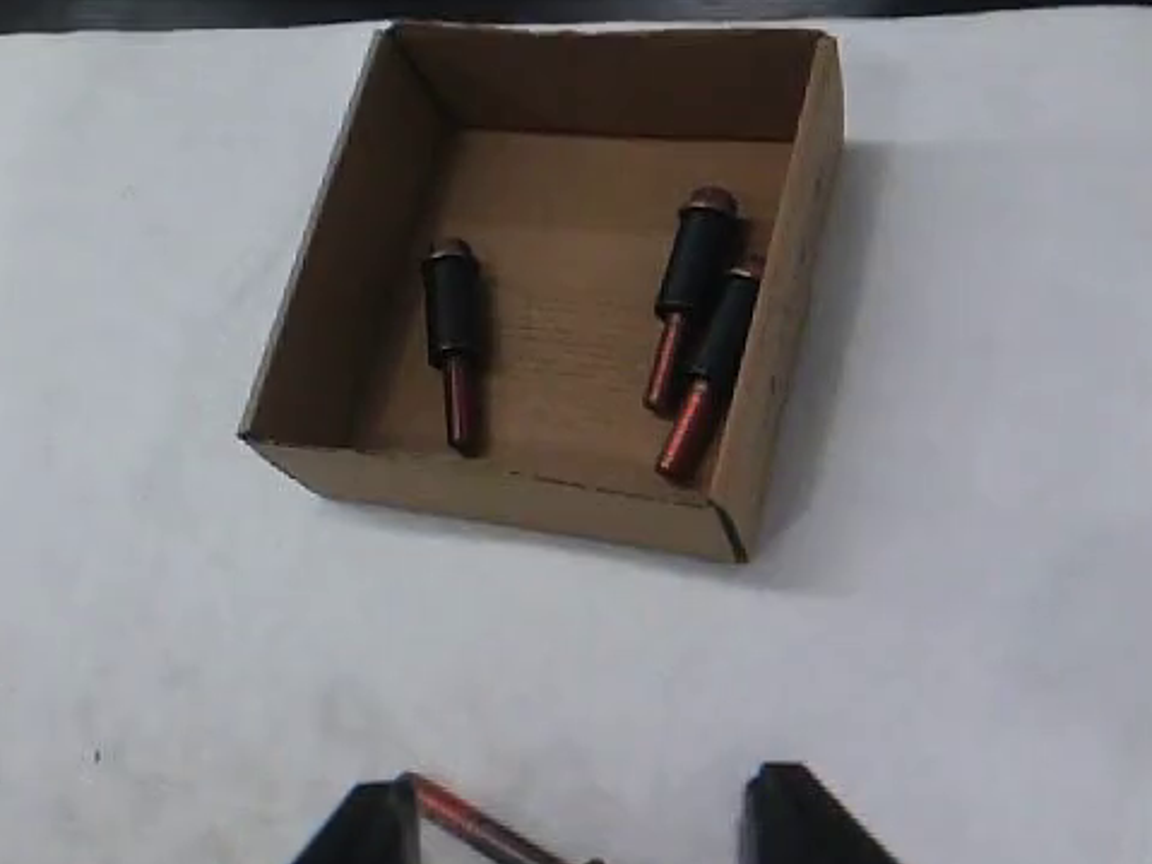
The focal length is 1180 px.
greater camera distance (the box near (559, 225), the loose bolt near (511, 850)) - The box.
